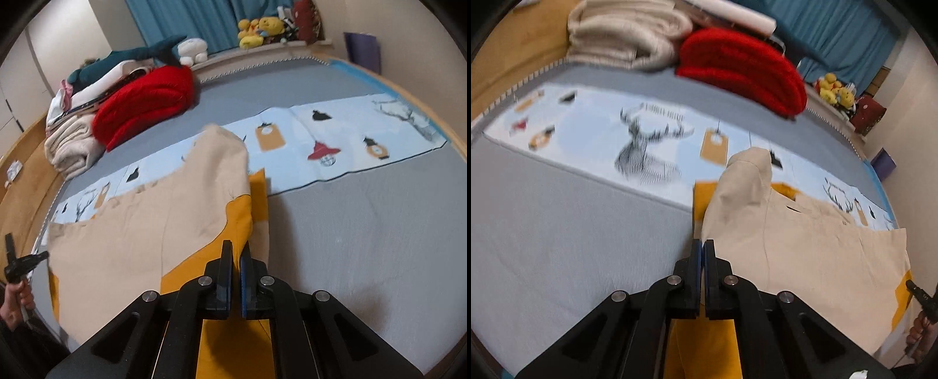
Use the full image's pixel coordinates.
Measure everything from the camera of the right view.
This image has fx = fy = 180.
depth reading for the surface at column 744, row 126:
48.0 cm.
the surface at column 672, row 279 range from camera:
7.5 cm.
distance from the surface at column 716, row 47 to the surface at column 570, row 138:
51.9 cm.
the surface at column 753, row 106 camera depth:
60.5 cm.
range to the surface at column 716, row 47:
44.3 cm.
the surface at column 570, row 138 z distance from camera:
26.8 cm.
